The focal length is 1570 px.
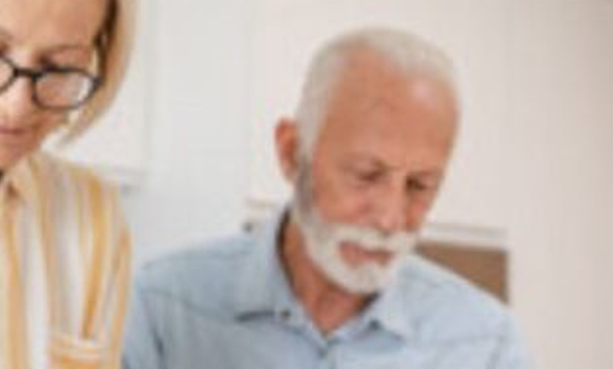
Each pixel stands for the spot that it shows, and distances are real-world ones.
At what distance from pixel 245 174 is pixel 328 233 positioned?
3.07 feet

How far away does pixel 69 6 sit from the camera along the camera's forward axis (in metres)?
1.43

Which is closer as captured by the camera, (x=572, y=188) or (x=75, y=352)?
(x=75, y=352)

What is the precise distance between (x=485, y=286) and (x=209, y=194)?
71 cm

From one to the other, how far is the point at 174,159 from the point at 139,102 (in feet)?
0.42

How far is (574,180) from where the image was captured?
3.61 m

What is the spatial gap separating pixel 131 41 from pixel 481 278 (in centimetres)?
192

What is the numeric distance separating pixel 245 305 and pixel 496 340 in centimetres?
33

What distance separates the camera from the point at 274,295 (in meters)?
1.98

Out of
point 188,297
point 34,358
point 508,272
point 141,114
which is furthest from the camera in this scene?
point 508,272

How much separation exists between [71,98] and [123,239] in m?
0.21

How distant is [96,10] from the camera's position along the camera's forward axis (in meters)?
1.47

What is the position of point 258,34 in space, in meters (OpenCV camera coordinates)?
(-0.09, -0.29, 3.03)

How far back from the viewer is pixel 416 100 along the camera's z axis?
7.00ft

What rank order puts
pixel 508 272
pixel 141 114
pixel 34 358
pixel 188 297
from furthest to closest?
1. pixel 508 272
2. pixel 141 114
3. pixel 188 297
4. pixel 34 358

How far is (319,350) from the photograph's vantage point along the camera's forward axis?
1963 millimetres

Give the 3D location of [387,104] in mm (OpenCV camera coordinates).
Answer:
(107, -106, 2129)

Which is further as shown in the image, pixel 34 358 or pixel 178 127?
pixel 178 127

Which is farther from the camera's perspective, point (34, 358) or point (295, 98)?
point (295, 98)

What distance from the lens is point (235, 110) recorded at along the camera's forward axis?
117 inches

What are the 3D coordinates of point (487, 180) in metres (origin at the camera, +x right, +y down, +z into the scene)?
(0.38, -0.01, 3.41)

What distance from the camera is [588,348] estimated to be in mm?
3601

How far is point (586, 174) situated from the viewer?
364 cm
